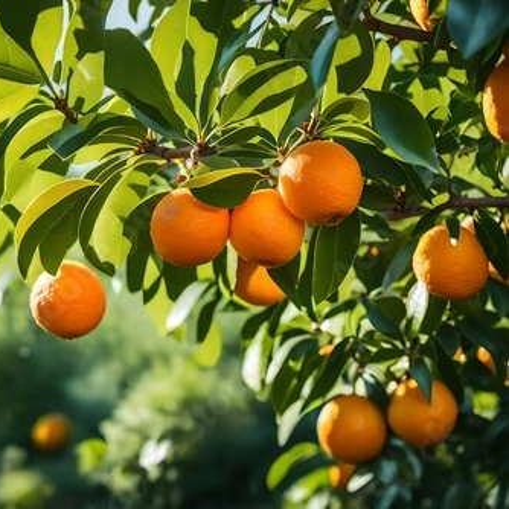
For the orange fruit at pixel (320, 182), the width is 0.07 m.
